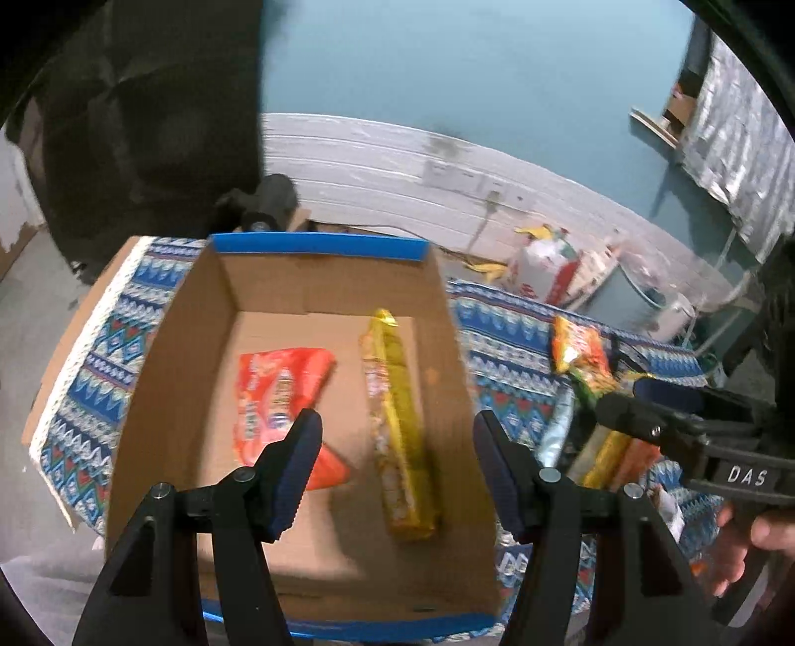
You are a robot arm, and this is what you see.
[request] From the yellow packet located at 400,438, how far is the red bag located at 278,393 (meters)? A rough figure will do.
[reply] 0.11 meters
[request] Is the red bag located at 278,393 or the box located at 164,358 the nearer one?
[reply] the box
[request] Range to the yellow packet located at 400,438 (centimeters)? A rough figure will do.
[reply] 24 centimeters
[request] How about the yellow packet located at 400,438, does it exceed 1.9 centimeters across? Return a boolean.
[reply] true
